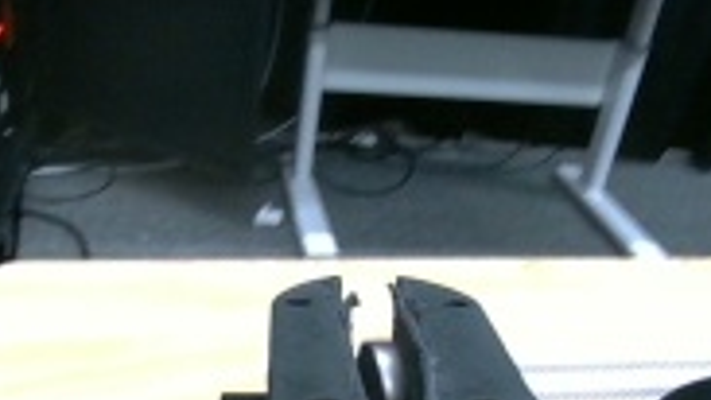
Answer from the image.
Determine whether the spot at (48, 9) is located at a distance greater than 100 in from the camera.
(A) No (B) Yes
(A)
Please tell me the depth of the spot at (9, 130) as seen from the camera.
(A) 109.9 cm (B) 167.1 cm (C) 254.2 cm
(B)
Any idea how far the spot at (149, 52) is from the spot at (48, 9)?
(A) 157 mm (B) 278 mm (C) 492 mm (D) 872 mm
(B)
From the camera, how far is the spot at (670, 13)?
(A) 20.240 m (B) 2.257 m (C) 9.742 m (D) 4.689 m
(B)
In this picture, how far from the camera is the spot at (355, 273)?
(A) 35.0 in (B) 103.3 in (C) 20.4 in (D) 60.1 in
(C)
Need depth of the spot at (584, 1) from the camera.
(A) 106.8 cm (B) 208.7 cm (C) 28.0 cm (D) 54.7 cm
(B)
